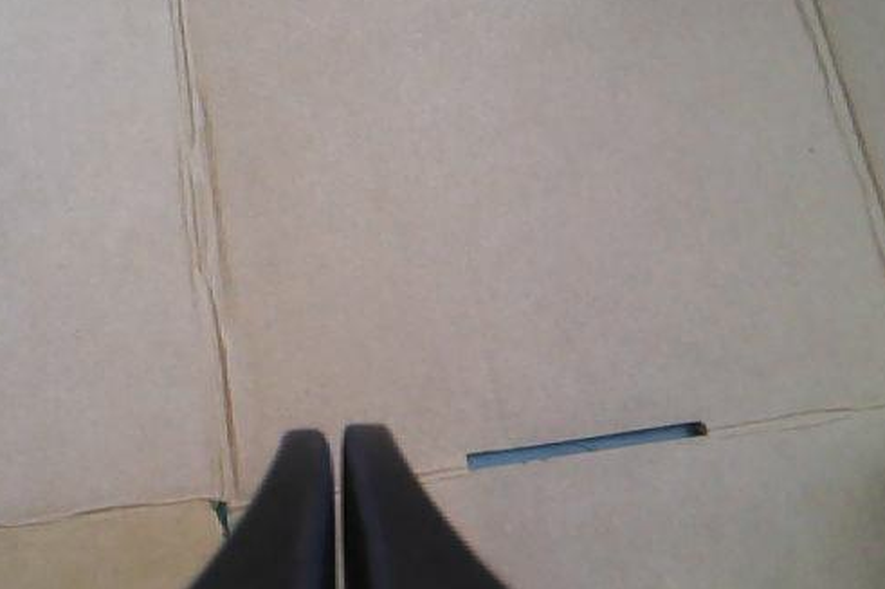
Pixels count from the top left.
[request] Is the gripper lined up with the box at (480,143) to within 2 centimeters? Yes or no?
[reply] no
